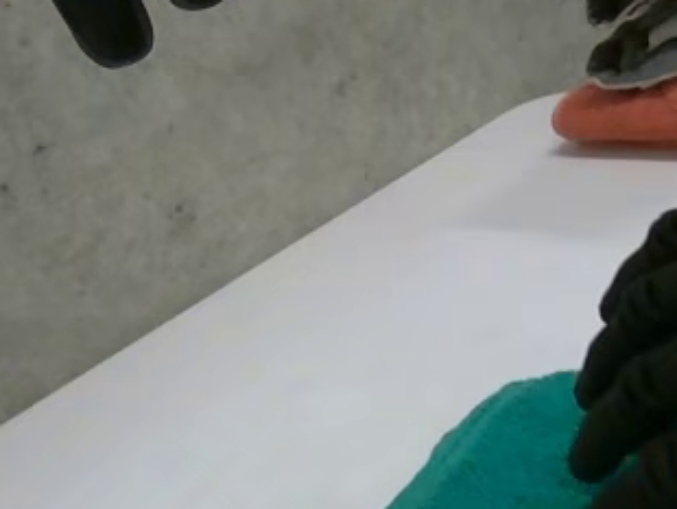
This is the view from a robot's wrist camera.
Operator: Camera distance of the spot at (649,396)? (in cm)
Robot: 19.8
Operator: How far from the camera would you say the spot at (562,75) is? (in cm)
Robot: 100.5
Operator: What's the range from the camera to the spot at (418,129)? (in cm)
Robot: 88.4
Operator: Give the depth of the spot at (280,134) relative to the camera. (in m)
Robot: 0.794
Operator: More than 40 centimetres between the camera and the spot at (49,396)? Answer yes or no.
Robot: yes
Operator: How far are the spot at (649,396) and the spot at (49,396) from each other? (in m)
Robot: 0.576
